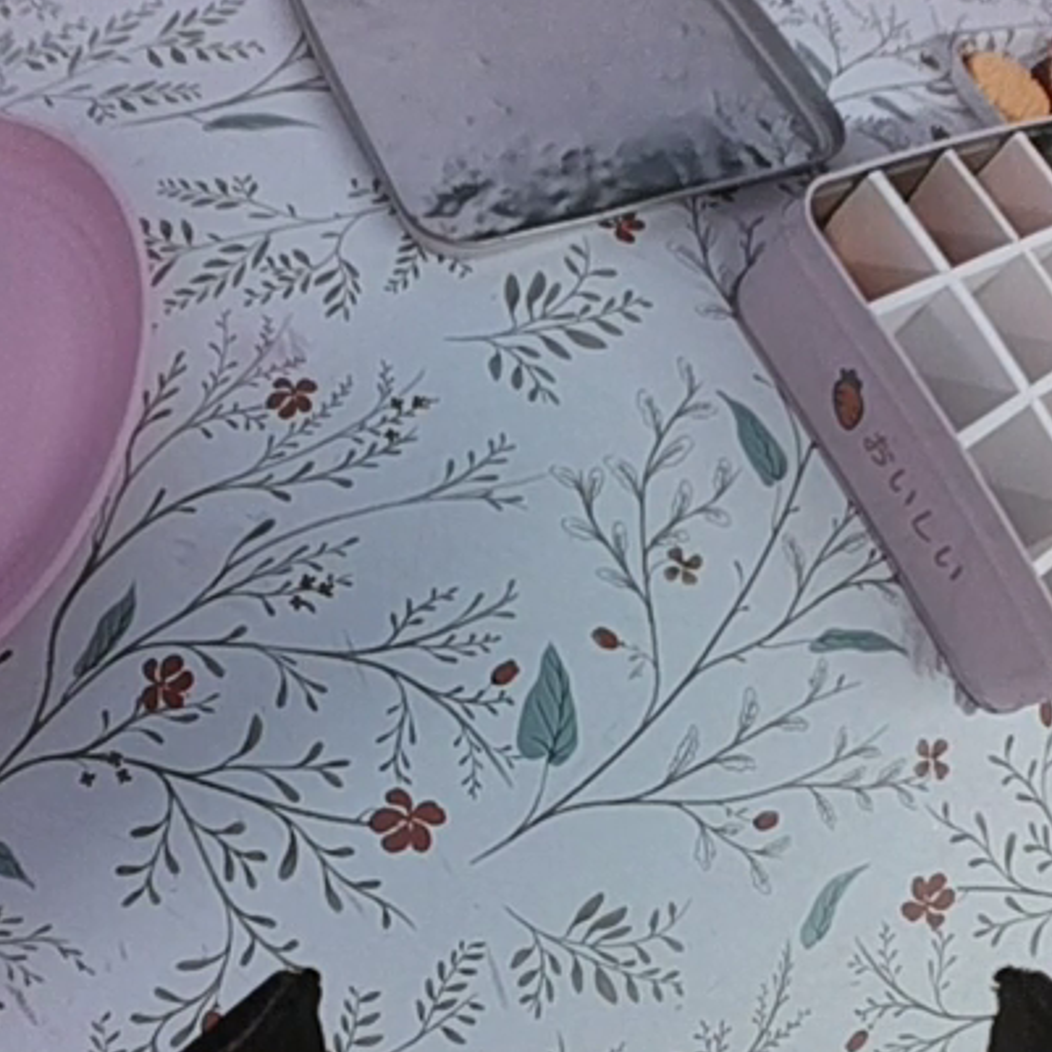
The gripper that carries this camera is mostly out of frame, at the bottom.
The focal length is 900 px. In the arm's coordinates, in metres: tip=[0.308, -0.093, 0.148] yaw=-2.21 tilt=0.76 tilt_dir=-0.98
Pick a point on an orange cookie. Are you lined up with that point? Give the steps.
Orange cookie: pixel (1011, 87)
Where the gripper would land if lowered vertically: (497, 901)
Error right in the image ≈ 0.220 m
Error up in the image ≈ 0.349 m
Image right, in the arm's axes = (cos(yaw), sin(yaw)) = (cos(-2.21), sin(-2.21)) = (-0.597, -0.803)
Image up, in the arm's axes = (-sin(yaw), cos(yaw)) = (0.803, -0.597)
Move = error right × image right + error up × image up = 0.220 × (-0.597, -0.803) + 0.349 × (0.803, -0.597) = (0.149, -0.385) m
New position = tip + move = (0.308, -0.093) + (0.149, -0.385) = (0.457, -0.478) m
Distance to move = √(0.149² + (-0.385)²) = 0.413 m
Lined up (within 0.02 m)? 0.413 ≥ 0.02, so no
